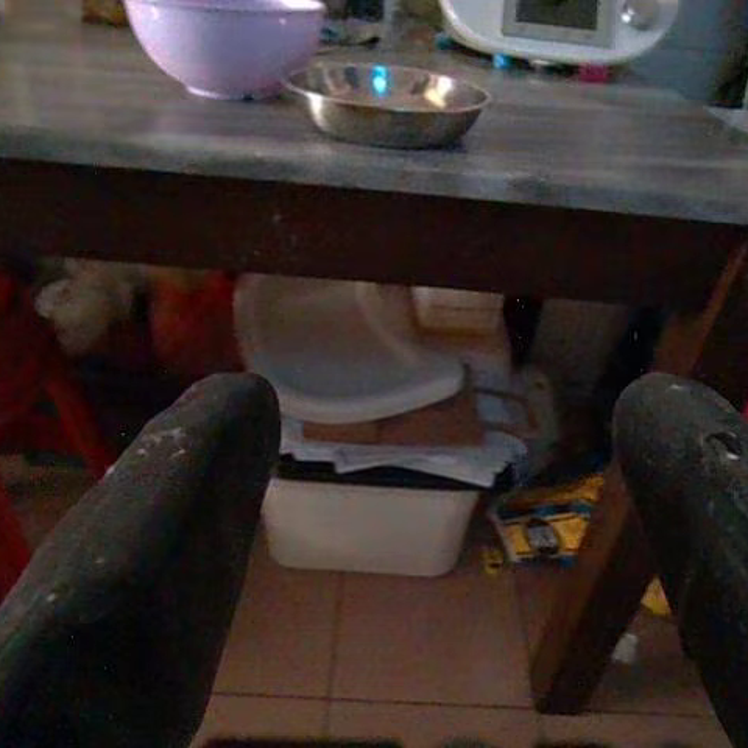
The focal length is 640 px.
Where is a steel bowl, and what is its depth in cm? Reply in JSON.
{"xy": [405, 116], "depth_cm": 38.6}
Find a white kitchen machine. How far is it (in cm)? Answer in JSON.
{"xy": [575, 31], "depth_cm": 73.5}
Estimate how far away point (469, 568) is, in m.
1.046
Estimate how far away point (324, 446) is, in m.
0.856
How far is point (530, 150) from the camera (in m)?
0.449
